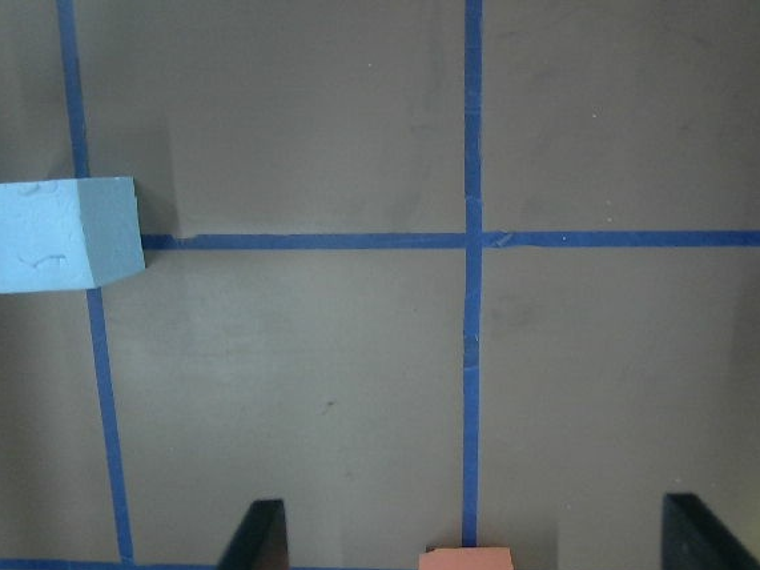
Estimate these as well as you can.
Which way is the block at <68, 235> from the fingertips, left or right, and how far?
Just about 20.6 centimetres left.
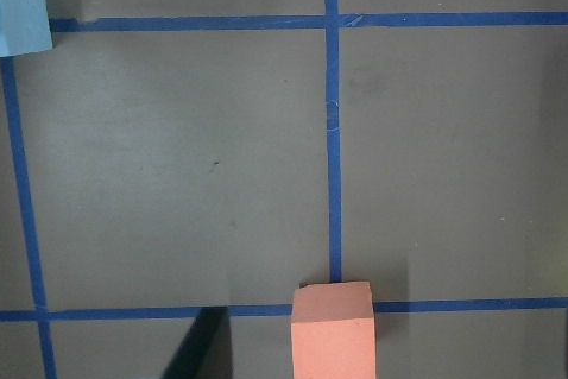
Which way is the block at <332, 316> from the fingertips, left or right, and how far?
Just about 3.0 centimetres left.
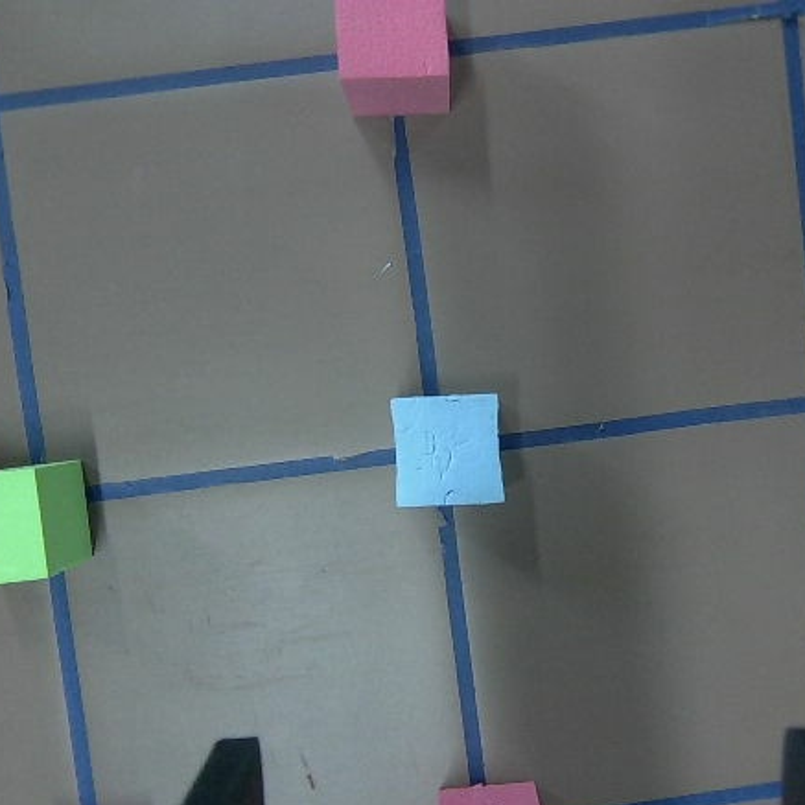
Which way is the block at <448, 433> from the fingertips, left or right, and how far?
Just about 1.4 centimetres left.
